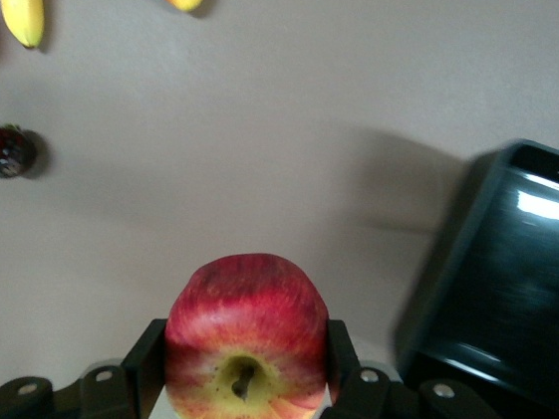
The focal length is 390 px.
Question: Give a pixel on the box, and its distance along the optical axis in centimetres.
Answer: (507, 291), 47.9 cm

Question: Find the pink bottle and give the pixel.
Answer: This photo doesn't show any pink bottle.

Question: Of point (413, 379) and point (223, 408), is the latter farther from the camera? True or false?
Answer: False

